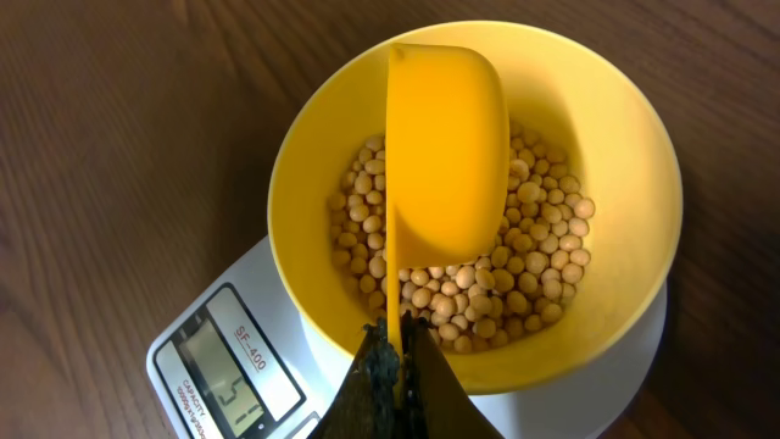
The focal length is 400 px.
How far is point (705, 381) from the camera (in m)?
0.157
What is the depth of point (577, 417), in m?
0.131
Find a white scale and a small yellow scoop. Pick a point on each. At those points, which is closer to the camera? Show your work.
White scale: at (245, 370), depth ~ 17.6 cm
Small yellow scoop: at (447, 117), depth ~ 8.9 cm
Comparison: 8.9 < 17.6
Closer: small yellow scoop
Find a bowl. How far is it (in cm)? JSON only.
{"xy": [575, 99], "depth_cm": 13.0}
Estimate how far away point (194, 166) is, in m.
0.246
